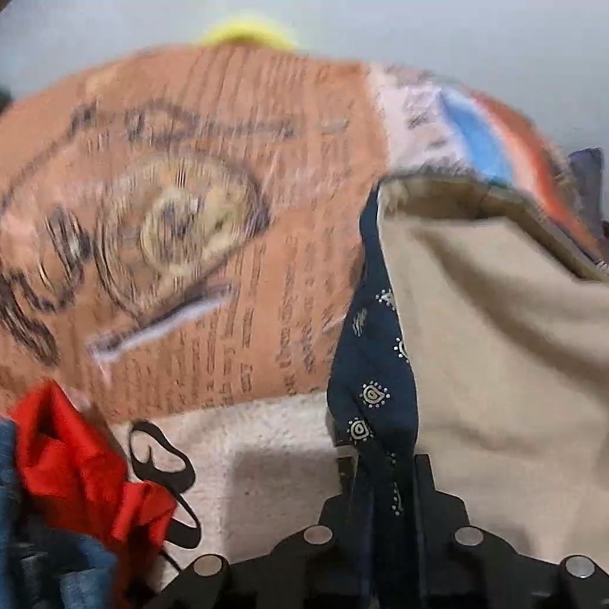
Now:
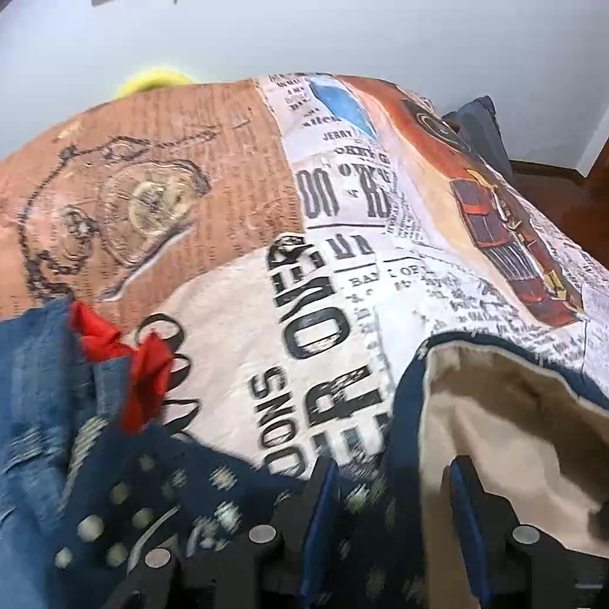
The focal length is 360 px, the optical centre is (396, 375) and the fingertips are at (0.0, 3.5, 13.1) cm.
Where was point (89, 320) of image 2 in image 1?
[59, 414]
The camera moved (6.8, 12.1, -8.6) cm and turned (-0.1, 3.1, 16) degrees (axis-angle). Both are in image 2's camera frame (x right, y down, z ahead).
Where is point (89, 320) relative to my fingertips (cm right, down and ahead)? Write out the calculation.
Match in image 1: (59, 414)
Lens distortion: too large to triangulate
Estimated depth ≈ 20.6 cm
Right of the camera ≈ -24.5 cm
Down from the camera ≈ -4.4 cm
Offset = (right, down, depth) - fingertips = (-24.5, -4.4, 20.6) - (0.0, 3.5, 13.1) = (-24.5, -7.9, 7.5) cm
Is that point where the fingertips would close? no
